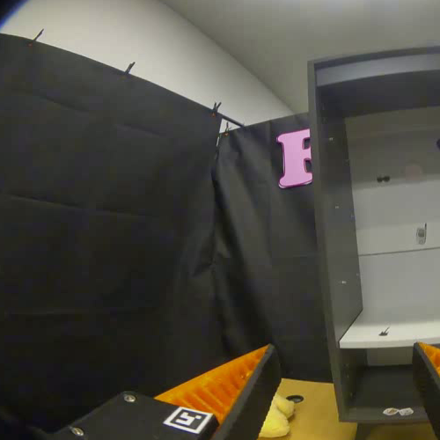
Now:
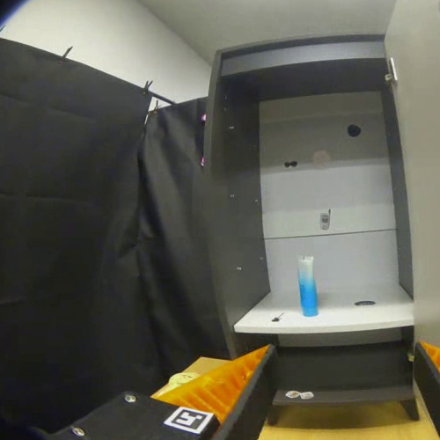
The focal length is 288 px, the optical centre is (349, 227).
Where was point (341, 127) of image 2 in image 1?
[429, 141]
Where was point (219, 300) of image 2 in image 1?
[329, 315]
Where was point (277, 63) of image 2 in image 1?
[370, 74]
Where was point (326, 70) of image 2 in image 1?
[418, 83]
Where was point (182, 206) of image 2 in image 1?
[262, 226]
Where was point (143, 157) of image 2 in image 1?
[217, 177]
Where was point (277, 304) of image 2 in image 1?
[377, 319]
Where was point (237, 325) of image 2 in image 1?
[342, 340]
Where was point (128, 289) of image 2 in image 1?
[200, 308]
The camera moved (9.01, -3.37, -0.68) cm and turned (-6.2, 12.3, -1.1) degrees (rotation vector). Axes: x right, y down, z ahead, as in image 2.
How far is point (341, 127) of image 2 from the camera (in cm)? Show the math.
Match in image 1: (429, 141)
Lens distortion: too large to triangulate
Depth by eye ≈ 74.5 cm
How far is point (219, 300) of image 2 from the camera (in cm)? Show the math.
Match in image 1: (329, 315)
Lens distortion: too large to triangulate
Depth by eye ≈ 43.9 cm
